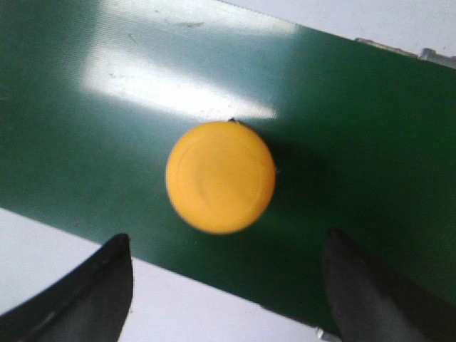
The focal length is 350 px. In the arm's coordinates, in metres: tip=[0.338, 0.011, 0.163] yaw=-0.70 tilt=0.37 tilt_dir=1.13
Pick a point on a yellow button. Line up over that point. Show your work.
Yellow button: pixel (221, 169)
Going straight down, the gripper lands at: (247, 218)
Error right in the picture ≈ -0.006 m
Error up in the picture ≈ 0.029 m
Picture right, in the arm's axes = (cos(yaw), sin(yaw)) = (cos(-0.70), sin(-0.70)) = (0.765, -0.644)
Picture up, in the arm's axes = (-sin(yaw), cos(yaw)) = (0.644, 0.765)
Move = error right × picture right + error up × picture up = -0.006 × (0.765, -0.644) + 0.029 × (0.644, 0.765) = (0.014, 0.026) m
Target = tip + move = (0.338, 0.011) + (0.014, 0.026) = (0.352, 0.037) m
Length of the move = √(0.014² + 0.026²) = 0.030 m
Lined up to begin with (within 0.02 m)? 0.030 ≥ 0.02, so no
